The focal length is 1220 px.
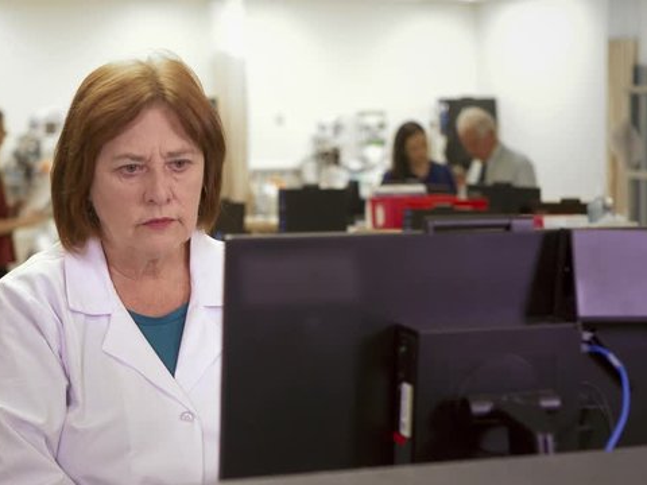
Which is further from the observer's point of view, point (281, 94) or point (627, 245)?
point (281, 94)

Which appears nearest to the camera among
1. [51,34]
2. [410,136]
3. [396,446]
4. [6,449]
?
[396,446]

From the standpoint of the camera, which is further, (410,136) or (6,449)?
(410,136)

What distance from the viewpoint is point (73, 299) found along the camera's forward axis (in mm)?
1913

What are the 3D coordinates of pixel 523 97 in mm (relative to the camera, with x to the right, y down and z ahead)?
(1865, -1350, 11385)

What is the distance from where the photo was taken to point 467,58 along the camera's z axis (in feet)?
39.9

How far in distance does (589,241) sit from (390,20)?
414 inches

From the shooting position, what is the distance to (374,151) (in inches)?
432

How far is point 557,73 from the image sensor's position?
1074cm

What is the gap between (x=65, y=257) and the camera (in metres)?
1.98

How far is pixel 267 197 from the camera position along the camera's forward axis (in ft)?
34.0

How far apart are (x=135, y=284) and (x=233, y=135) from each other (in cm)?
873

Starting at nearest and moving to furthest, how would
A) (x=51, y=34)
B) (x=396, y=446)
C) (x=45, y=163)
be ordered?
(x=396, y=446) → (x=45, y=163) → (x=51, y=34)

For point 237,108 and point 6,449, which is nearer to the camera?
point 6,449

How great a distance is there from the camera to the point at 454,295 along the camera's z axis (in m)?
1.46

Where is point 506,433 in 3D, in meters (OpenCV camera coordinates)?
(0.22, 0.23, 1.44)

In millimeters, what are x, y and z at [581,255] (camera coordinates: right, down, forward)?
(320, 16, 1514)

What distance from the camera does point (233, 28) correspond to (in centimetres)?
1080

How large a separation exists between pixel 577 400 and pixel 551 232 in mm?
210

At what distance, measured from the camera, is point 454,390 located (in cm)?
143

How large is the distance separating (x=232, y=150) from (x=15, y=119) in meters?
1.87

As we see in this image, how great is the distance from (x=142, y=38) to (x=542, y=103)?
12.0ft

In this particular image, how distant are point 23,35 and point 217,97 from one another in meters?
1.76
